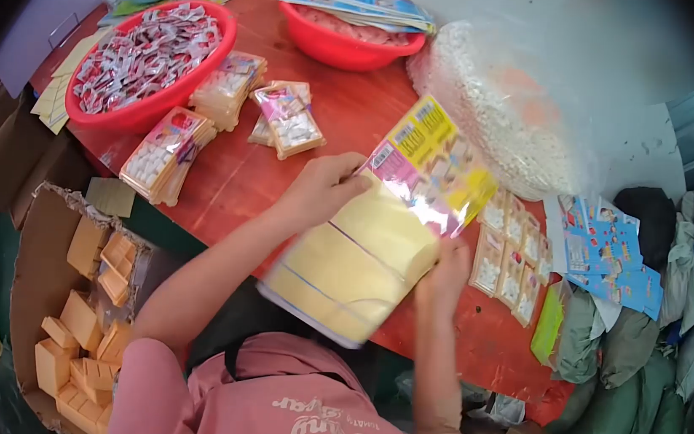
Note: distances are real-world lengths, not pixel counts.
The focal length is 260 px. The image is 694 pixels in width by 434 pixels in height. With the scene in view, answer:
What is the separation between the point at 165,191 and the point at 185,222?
0.185ft

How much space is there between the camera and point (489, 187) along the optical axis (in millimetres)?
335

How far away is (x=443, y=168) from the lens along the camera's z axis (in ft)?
1.055

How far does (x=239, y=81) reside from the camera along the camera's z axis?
0.325 metres

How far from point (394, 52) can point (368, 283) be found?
0.455m

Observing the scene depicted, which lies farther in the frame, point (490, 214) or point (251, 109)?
point (490, 214)

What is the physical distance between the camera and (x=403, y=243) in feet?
1.099

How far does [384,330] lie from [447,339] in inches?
4.30

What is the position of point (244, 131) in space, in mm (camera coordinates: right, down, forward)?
(-166, -144, 385)

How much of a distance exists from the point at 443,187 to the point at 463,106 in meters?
0.242

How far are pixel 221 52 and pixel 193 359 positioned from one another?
0.485 m

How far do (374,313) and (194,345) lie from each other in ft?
0.993

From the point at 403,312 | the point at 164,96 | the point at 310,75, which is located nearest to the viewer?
the point at 164,96

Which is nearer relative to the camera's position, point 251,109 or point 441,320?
point 441,320

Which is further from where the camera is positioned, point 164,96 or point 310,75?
point 310,75

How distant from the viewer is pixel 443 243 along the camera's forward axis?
1.133 ft

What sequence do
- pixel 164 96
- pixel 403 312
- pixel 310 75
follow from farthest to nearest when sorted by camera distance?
pixel 310 75 → pixel 403 312 → pixel 164 96

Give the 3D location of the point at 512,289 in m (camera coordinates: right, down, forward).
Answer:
(0.364, 0.150, 0.466)

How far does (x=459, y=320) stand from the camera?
0.421m

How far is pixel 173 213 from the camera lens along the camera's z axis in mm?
316

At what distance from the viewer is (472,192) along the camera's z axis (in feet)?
1.097

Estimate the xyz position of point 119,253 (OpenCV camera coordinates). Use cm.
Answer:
(-45.3, 6.0, 36.2)

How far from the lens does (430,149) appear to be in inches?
12.29
